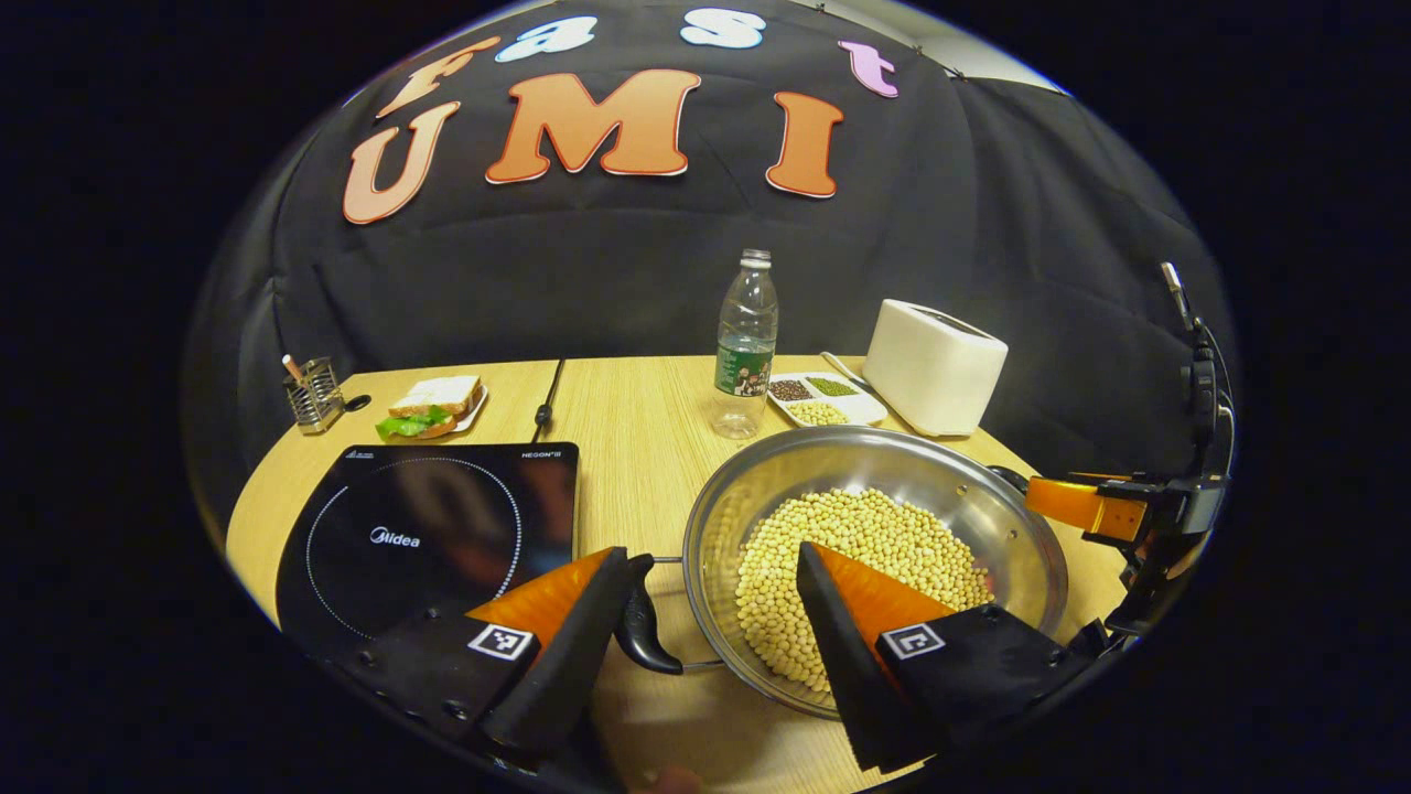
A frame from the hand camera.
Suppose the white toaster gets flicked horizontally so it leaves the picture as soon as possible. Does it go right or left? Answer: Right
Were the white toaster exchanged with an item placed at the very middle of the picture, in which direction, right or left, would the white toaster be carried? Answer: Left
